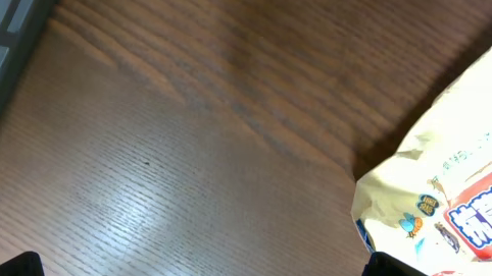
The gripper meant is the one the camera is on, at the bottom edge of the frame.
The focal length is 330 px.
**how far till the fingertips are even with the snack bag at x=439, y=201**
Approximately 4.5in

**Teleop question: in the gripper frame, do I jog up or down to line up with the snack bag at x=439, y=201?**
Down

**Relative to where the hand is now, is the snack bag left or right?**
Right

